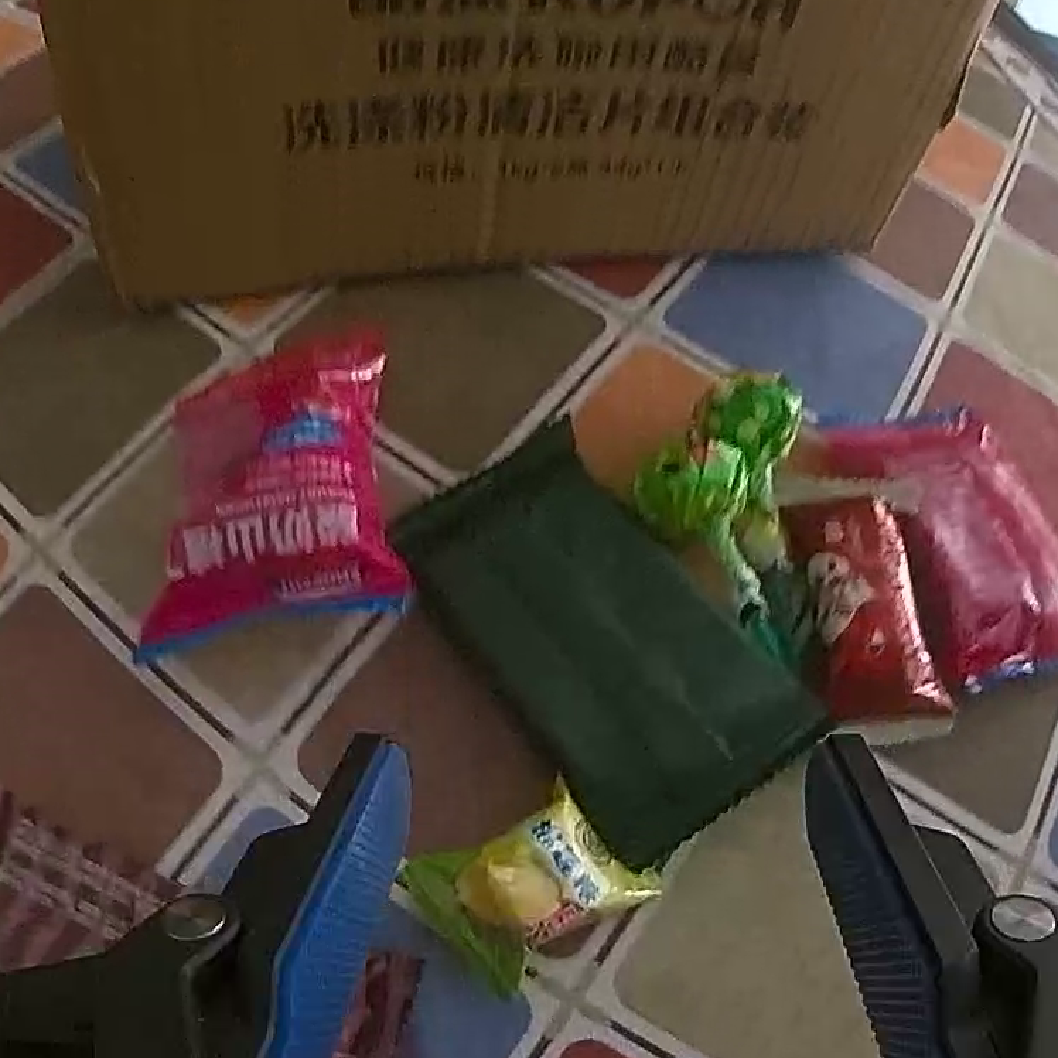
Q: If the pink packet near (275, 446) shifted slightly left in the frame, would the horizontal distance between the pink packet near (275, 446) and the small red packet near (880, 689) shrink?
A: no
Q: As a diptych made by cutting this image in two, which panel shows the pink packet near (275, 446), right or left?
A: left
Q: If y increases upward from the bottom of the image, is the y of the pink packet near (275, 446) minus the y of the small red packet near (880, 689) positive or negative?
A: positive
